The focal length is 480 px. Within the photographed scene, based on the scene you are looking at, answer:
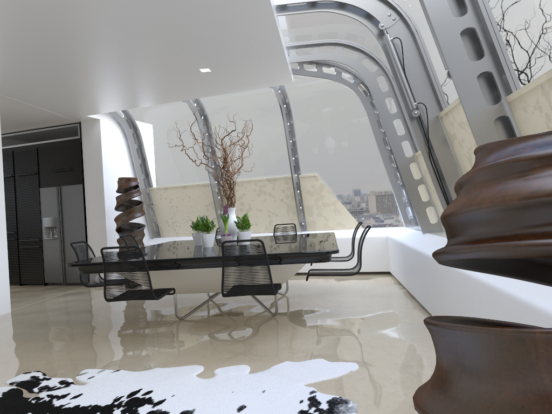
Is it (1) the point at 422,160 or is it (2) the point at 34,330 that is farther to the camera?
(1) the point at 422,160

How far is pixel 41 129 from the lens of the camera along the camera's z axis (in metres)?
8.76

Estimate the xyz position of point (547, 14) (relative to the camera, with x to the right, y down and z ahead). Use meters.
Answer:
(1.32, -0.93, 2.32)

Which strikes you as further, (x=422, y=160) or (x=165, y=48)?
(x=422, y=160)

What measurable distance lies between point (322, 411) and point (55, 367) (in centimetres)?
228

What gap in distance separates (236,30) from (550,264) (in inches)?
162

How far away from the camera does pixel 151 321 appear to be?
205 inches

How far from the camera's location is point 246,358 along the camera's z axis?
3.70 meters

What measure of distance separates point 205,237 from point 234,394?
2.62 m

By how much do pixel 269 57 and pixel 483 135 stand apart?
10.4 feet

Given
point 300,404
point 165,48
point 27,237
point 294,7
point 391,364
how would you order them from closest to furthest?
point 300,404, point 391,364, point 294,7, point 165,48, point 27,237

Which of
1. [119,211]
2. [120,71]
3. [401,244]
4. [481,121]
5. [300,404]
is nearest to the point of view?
[300,404]

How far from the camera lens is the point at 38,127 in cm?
871

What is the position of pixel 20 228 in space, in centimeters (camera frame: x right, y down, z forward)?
(-481, 40, 900)

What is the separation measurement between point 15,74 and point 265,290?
4.02 meters

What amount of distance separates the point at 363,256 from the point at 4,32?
5.67m

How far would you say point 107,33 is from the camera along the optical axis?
14.9 ft

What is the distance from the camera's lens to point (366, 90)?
748 cm

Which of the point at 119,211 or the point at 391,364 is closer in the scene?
the point at 391,364

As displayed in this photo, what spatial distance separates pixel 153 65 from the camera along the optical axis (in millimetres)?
5568

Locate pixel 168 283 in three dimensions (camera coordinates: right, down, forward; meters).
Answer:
(-1.08, 0.76, 4.78)

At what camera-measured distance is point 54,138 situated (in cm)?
997

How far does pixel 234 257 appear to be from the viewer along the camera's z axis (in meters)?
3.81
